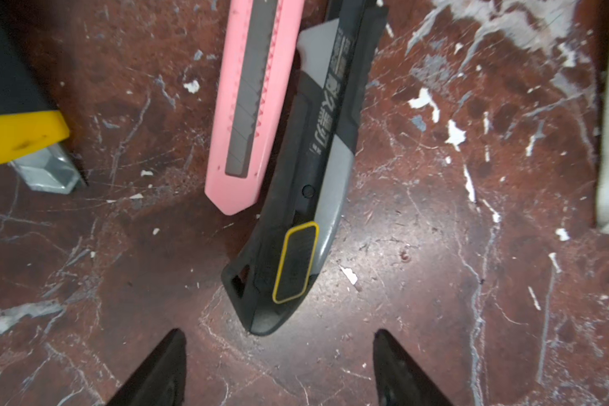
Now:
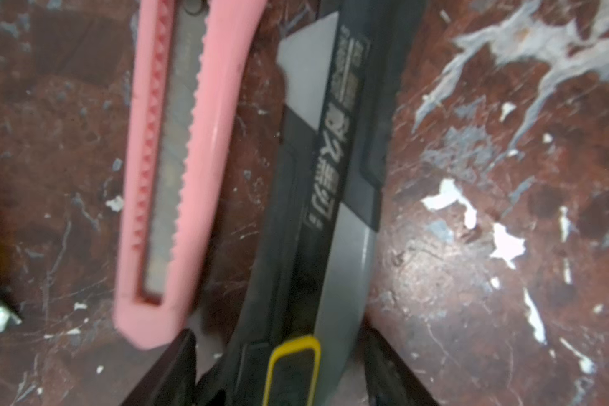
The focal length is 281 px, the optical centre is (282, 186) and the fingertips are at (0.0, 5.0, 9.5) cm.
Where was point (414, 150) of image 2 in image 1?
[406, 67]
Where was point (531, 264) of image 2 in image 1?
[468, 148]
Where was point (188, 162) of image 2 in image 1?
[270, 63]
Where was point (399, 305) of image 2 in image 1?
[391, 175]
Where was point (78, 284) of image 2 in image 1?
[148, 153]
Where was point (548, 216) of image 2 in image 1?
[477, 117]
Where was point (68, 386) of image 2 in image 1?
[122, 249]
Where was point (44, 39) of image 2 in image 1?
out of view
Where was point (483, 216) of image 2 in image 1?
[443, 115]
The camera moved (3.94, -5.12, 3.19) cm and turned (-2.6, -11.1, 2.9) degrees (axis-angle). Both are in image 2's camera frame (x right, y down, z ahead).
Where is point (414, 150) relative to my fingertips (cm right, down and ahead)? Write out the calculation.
Same point in image 1: (406, 67)
Lens distortion: small, but non-square pixels can throw off triangulation
Depth: about 8.3 cm
Right of the camera = (x - centre x) * depth / focal length = (414 - 282) * 8.3 / 281 = 3.9 cm
Down from the camera = (y - centre y) * depth / focal length = (150 - 186) * 8.3 / 281 = -1.1 cm
From the fingertips = (right, down, depth) - fingertips = (3.9, -1.1, 8.3) - (0.0, 5.0, 9.5) = (3.9, -6.1, -1.2) cm
If I closed now, would that point be between the fingertips? no
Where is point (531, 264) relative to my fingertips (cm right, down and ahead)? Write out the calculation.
Same point in image 1: (468, 148)
Lens distortion: small
Without the rotation = (468, 148) rotated by (2.6, 11.1, -2.9) degrees = (558, 115)
Parallax in y = 115 - 264 = -149 px
Pixels from centre = 115 - 186 = -71 px
Depth = (focal length * move down - pixels from centre * move ahead) / parallax = (281 * (-5.12) - (-71) * 3.19) / (-149) = (-1438.72 - (-226.49)) / (-149) = -1212.23 / (-149) = 8.1 cm
Right of the camera: about 7.2 cm
Down from the camera: about 2.1 cm
From the fingertips = (right, down, depth) - fingertips = (7.2, 2.1, 8.1) - (0.0, 5.0, 9.5) = (7.2, -2.9, -1.4) cm
If I closed now, would that point be between the fingertips? no
